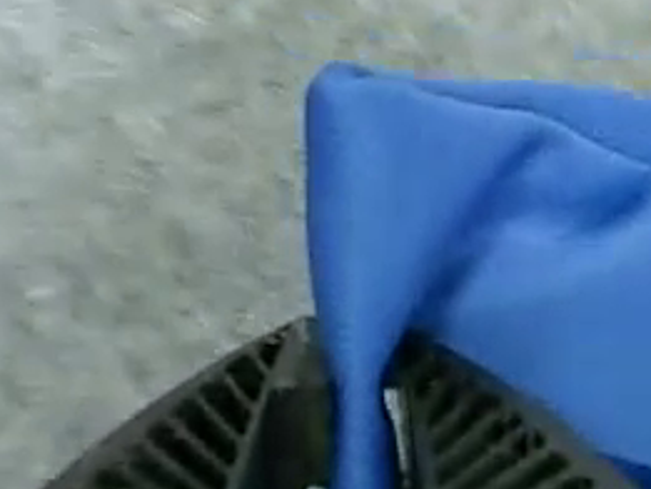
**Question:** Depth estimate for the spot at pixel <552, 440>, please. (Unit: inches) Reply in plain English.
**Answer:** Estimated at 4.2 inches.

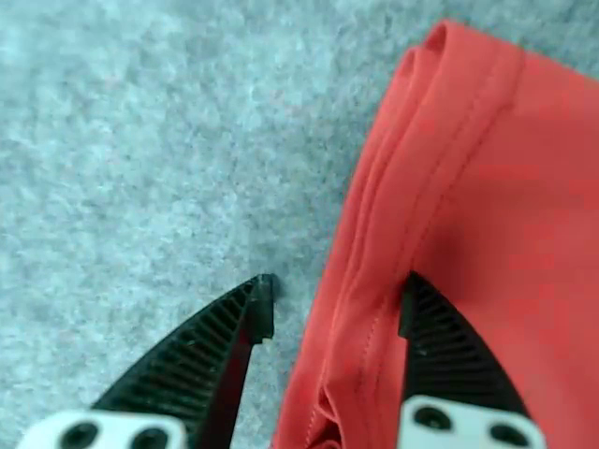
**Question:** Depth estimate for the red shirt near <468, 215>, please. (Unit: inches) Reply in plain English.
**Answer:** Estimated at 4.4 inches.

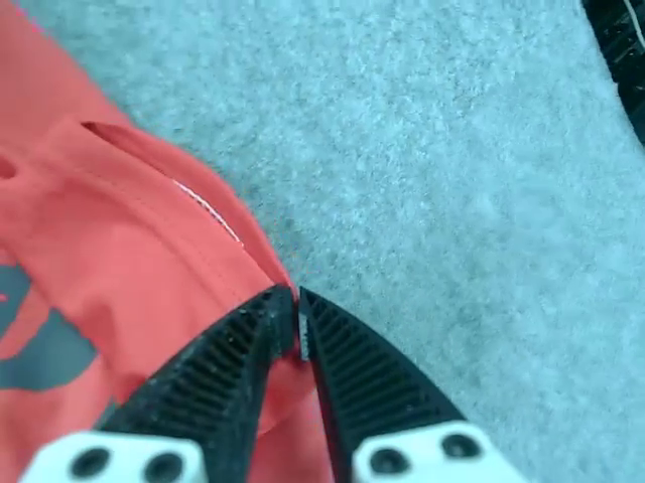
**Question:** Depth estimate for the collar near <152, 162>, please. (Unit: inches) Reply in plain English.
**Answer:** Estimated at 6.0 inches.

